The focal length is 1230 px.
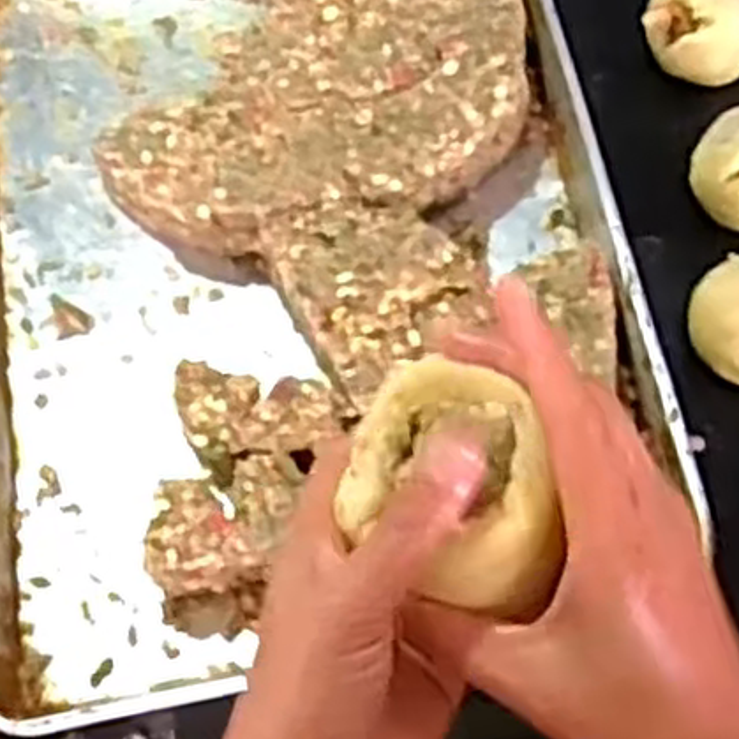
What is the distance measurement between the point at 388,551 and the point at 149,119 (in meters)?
0.512

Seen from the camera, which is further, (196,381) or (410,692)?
(196,381)

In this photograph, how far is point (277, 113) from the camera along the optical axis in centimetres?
78.8

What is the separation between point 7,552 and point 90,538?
1.84 inches

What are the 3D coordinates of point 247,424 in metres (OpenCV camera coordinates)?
(-0.067, 0.031, 0.697)

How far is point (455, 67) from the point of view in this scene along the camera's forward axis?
79.4cm

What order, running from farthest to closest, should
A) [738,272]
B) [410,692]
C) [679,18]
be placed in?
[679,18] → [738,272] → [410,692]

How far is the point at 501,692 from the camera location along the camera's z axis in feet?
1.206

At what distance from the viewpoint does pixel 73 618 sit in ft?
2.349

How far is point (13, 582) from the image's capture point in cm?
71.6

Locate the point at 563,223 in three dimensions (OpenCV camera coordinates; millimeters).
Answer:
(128, -96, 799)

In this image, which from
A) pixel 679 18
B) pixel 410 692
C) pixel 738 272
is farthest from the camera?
pixel 679 18

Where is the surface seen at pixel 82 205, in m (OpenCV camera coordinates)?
(-0.192, -0.110, 0.844)

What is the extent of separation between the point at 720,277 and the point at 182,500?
1.094ft

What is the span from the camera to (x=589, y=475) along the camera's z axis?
354 mm

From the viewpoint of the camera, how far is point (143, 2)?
3.008ft

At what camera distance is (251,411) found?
2.307ft

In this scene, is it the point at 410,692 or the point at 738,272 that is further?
the point at 738,272

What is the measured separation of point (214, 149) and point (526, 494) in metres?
0.475

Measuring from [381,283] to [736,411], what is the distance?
0.748 ft

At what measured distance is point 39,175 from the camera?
85.8cm

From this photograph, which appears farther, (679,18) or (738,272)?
(679,18)

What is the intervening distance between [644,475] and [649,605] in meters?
0.040
